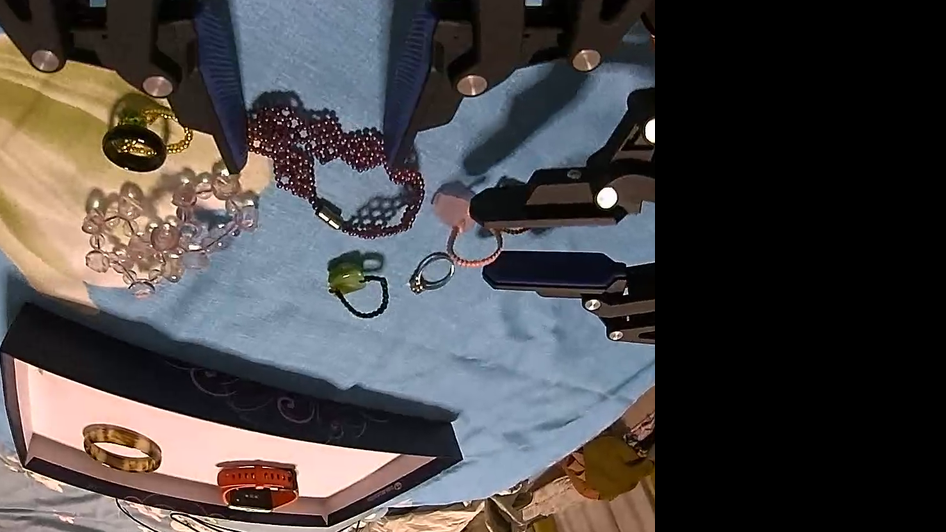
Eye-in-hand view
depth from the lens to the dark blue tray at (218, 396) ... 187 mm
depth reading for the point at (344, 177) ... 138 mm
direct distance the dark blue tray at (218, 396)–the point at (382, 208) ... 123 mm
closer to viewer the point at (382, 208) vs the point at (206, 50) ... the point at (206, 50)
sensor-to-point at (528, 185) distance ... 117 mm
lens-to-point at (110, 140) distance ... 105 mm
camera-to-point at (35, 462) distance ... 226 mm
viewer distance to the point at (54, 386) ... 197 mm
